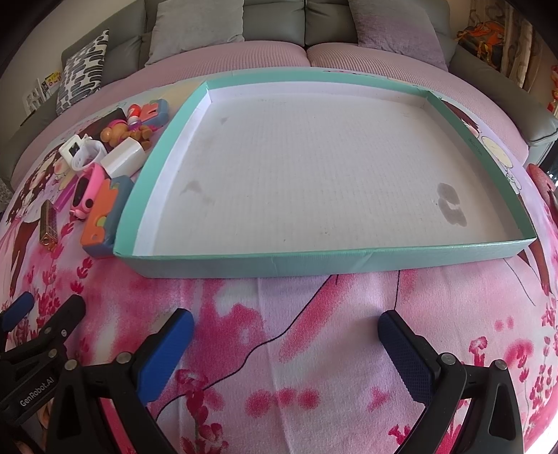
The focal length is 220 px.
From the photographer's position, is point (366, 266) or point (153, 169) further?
point (153, 169)

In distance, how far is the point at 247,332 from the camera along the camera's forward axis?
0.097 meters

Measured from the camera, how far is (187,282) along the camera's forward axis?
0.370 ft

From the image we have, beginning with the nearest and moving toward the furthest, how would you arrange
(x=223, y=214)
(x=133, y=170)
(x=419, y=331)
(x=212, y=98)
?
(x=419, y=331)
(x=223, y=214)
(x=133, y=170)
(x=212, y=98)

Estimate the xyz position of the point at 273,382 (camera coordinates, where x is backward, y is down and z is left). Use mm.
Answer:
(-82, 70, 3)

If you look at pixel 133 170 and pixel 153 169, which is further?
pixel 133 170

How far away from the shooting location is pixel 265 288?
11.0 cm

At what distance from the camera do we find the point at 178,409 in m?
0.073

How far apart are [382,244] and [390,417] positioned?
96mm

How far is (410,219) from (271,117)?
0.157m

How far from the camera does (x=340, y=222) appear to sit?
5.05 inches

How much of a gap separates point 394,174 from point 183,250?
0.519ft

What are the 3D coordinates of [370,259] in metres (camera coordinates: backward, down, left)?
(-0.094, 0.014, -0.042)

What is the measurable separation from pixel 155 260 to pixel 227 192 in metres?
0.071

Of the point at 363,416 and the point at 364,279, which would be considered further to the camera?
the point at 364,279

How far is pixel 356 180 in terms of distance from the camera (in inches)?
5.78

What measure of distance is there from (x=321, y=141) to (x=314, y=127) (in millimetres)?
22

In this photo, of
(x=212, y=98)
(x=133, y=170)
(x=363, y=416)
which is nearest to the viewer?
(x=363, y=416)

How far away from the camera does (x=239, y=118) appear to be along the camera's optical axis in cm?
20.6

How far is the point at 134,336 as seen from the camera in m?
0.094

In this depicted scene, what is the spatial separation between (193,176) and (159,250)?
0.064m

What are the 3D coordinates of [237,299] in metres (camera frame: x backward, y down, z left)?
(-0.107, 0.037, 0.021)

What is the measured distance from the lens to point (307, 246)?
12.1 centimetres
